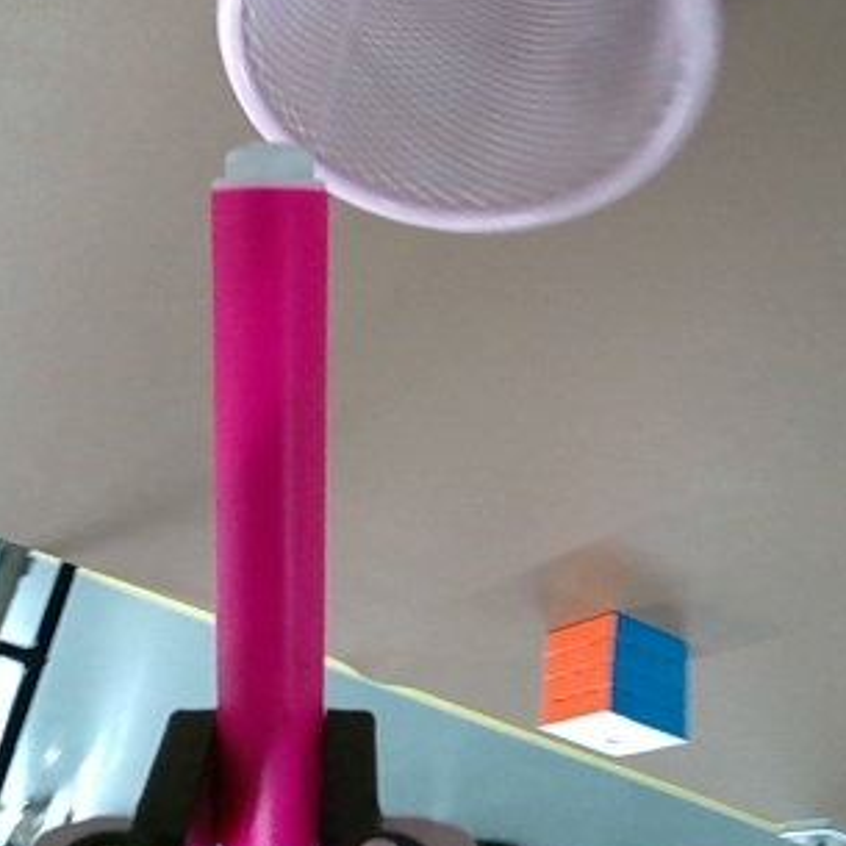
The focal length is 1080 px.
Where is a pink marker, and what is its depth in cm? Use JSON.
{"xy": [267, 203], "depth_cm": 12.8}
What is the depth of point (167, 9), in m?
0.310
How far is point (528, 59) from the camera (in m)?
0.238
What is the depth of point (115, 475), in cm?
57.9
